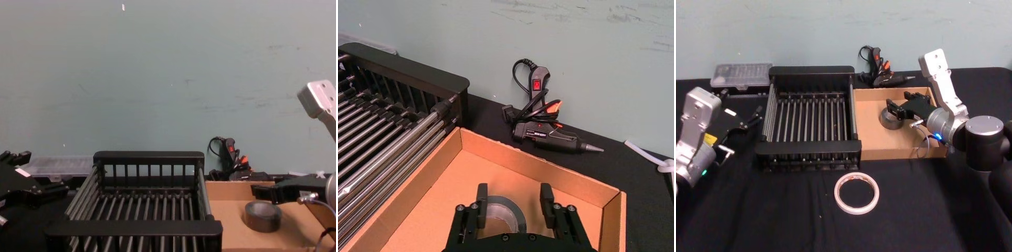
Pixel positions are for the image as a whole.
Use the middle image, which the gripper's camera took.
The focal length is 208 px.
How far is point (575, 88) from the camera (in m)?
0.29
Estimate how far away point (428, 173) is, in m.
0.22
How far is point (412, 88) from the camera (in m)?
0.27
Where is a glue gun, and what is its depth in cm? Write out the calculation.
Position in the image: (556, 139)
Endpoints: (513, 139), (560, 106)
Apparent span = √((560 - 513)² + (139 - 106)²) = 57 px
Actual span ≈ 7.8 cm
Depth = focal length × actual span / apparent span = 208 × 7.8 / 57 = 28.5 cm
